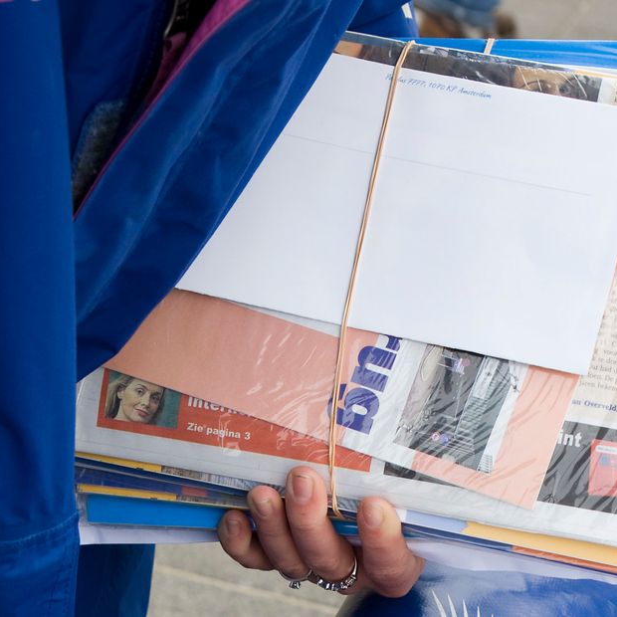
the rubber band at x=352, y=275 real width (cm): 0.3
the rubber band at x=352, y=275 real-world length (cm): 24.5
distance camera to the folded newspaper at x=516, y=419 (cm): 77.5
